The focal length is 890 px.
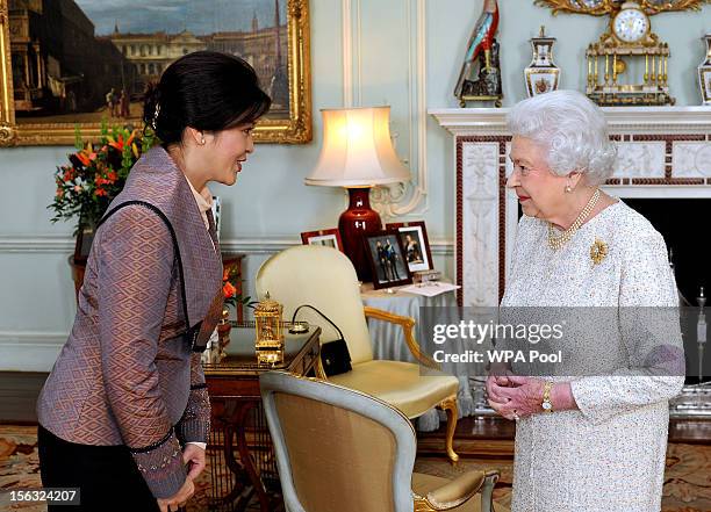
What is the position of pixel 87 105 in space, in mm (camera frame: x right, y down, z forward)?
(-1663, -938, 5535)

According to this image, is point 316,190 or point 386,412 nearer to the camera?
point 386,412

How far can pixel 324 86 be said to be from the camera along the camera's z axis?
5.36 m

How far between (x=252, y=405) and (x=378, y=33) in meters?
2.81

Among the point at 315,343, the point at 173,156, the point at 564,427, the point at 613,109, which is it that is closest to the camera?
the point at 173,156

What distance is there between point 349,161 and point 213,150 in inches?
117

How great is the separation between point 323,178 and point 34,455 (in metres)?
2.00

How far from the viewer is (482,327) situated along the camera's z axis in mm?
5293

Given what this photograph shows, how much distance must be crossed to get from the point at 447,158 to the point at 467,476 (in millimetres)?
3185

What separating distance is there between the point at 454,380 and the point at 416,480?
145cm

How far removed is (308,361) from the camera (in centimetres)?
333

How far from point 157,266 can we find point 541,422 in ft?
3.30

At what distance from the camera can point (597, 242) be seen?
6.66 ft

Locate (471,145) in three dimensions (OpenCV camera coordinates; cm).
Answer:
(65, -62, 501)

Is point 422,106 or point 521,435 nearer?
point 521,435

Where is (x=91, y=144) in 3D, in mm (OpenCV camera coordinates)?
(-1501, -634, 5062)

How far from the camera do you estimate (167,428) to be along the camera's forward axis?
1709 mm

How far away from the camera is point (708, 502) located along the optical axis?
3721 mm

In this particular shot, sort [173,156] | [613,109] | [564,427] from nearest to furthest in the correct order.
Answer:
[173,156]
[564,427]
[613,109]

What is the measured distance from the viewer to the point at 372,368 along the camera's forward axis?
4152mm

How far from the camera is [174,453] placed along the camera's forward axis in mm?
1729

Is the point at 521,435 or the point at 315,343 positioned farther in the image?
the point at 315,343

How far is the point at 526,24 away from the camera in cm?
511
